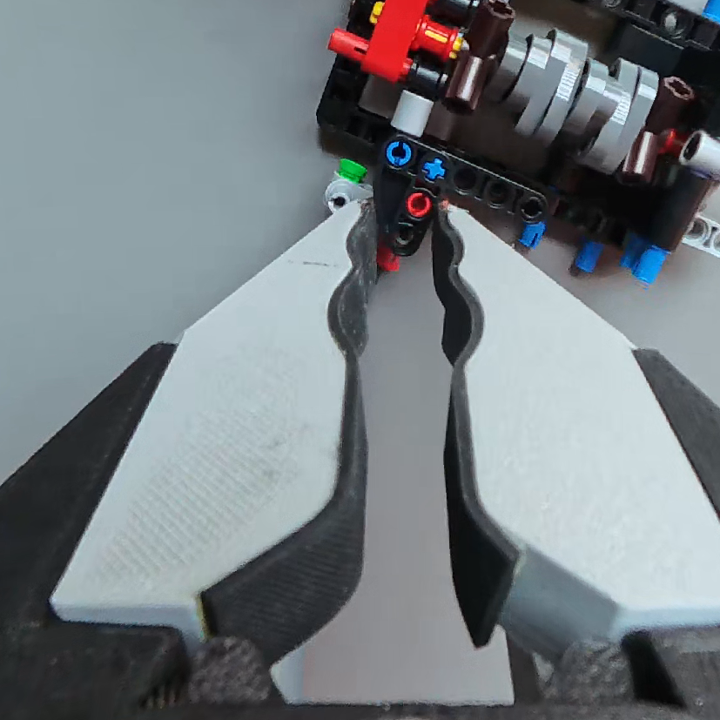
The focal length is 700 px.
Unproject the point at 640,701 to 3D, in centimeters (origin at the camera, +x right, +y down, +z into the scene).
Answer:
(2.5, 2.9, 6.4)

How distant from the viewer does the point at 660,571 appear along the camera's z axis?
0.068 metres

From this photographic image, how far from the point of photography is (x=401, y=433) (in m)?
0.200

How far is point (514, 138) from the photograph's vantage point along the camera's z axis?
6.27 inches

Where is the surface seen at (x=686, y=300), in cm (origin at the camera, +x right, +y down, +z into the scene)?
(8.8, -1.7, 18.1)

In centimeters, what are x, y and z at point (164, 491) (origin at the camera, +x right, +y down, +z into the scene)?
(-2.0, 1.3, 7.8)

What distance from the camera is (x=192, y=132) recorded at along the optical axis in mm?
171

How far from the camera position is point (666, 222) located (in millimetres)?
139

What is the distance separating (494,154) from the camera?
161 millimetres

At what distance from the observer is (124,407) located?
0.089 metres

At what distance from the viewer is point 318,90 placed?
0.165 metres

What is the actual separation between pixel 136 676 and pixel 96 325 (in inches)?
5.63

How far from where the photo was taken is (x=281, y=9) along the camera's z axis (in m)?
0.158
